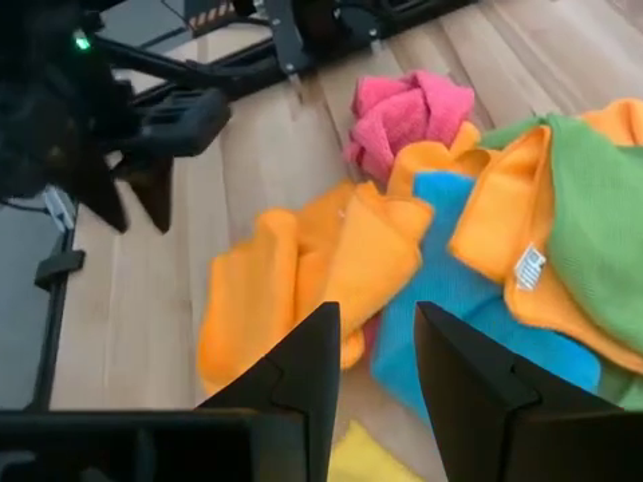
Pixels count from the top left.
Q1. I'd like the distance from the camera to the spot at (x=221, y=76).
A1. 22 inches

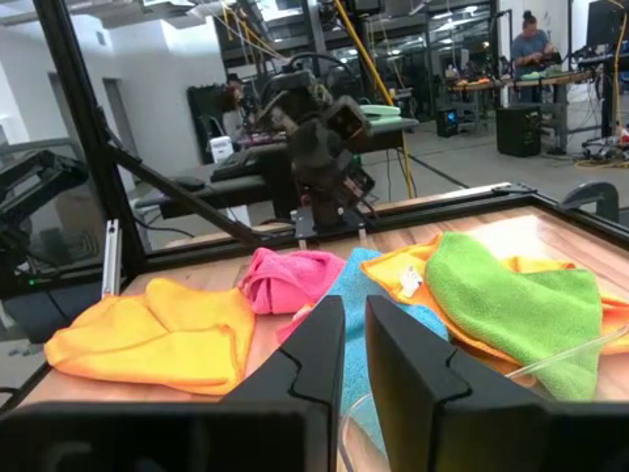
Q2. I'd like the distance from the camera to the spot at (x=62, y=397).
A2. 17 inches

